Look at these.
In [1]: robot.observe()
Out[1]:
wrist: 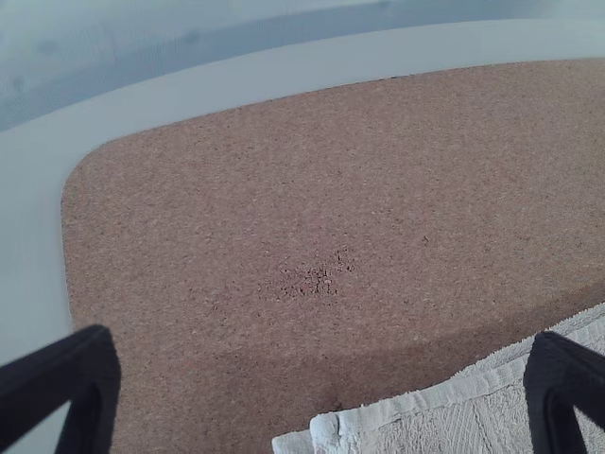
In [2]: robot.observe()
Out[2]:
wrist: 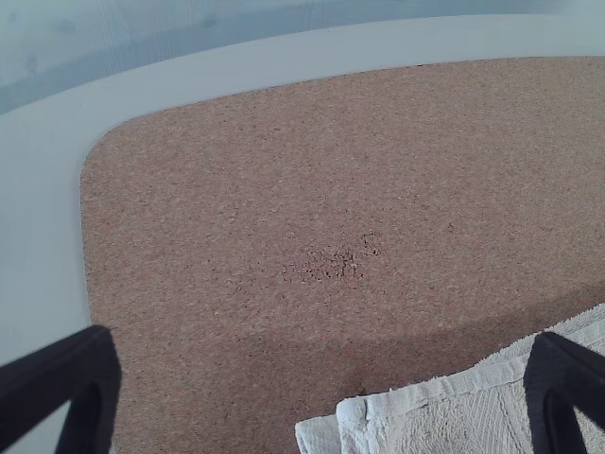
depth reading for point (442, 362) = 235 millimetres.
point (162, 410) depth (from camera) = 219 millimetres.
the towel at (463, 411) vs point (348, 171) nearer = The towel at (463, 411).
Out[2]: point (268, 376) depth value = 229 millimetres.
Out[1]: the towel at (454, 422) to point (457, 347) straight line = 74 millimetres.
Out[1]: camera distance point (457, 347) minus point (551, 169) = -52 millimetres.
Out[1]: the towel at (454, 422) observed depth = 173 millimetres.
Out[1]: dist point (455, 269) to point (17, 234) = 252 millimetres.
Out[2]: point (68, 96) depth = 296 millimetres.
